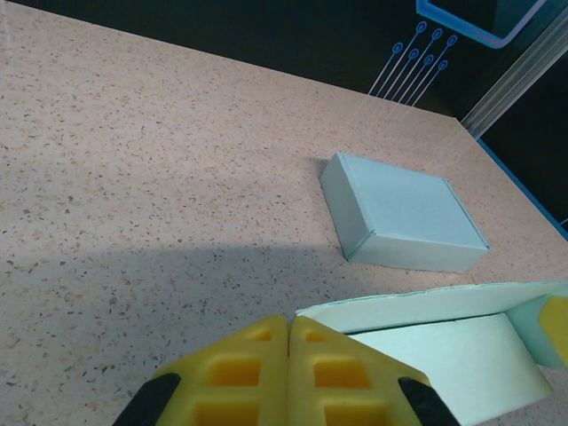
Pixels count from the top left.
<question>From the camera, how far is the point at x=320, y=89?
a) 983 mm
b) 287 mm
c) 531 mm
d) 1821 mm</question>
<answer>c</answer>
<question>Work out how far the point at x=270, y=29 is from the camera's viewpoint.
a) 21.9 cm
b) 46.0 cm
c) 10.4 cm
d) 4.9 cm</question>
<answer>b</answer>
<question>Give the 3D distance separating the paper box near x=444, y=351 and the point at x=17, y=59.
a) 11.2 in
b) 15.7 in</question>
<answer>b</answer>
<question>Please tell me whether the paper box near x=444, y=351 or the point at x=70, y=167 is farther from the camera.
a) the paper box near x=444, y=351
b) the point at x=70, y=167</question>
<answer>b</answer>
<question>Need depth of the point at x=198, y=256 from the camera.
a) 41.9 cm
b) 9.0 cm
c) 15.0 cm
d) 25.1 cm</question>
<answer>d</answer>
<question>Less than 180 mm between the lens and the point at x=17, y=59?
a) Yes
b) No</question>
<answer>b</answer>
